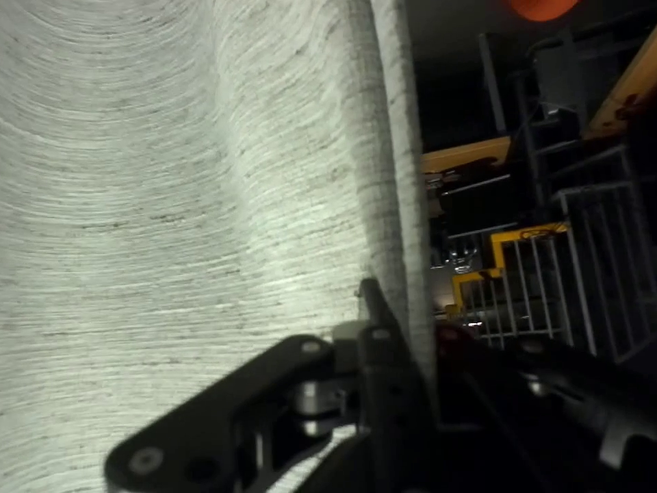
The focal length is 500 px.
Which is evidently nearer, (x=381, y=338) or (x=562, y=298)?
(x=381, y=338)

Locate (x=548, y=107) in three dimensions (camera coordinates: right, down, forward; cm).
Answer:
(154.7, -98.6, 368.9)

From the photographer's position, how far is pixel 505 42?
3.59 m

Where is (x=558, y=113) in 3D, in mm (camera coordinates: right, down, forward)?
(1615, -940, 3684)

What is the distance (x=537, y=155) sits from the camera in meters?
3.76

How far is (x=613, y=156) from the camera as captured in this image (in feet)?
11.79

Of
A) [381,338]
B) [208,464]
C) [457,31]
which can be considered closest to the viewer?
[208,464]

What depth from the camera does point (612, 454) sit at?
0.358ft

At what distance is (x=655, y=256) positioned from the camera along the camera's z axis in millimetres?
3626

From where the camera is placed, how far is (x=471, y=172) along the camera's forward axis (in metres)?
3.71

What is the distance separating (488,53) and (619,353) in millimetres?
2326

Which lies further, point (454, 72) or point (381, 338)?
point (454, 72)

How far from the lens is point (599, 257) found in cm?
372.1

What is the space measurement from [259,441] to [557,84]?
4.07m

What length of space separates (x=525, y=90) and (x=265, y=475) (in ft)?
13.79

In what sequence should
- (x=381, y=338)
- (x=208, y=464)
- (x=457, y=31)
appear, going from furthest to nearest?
1. (x=457, y=31)
2. (x=381, y=338)
3. (x=208, y=464)

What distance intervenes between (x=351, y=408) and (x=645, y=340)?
424.8 cm

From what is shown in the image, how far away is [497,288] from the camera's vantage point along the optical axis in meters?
3.77

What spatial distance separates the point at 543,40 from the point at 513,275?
166.1 cm

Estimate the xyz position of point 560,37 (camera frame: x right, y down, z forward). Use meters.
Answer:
(1.605, -1.459, 3.643)

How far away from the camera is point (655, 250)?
3623 millimetres

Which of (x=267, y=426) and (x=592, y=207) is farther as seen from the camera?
(x=592, y=207)

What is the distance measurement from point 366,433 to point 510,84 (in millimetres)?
4217
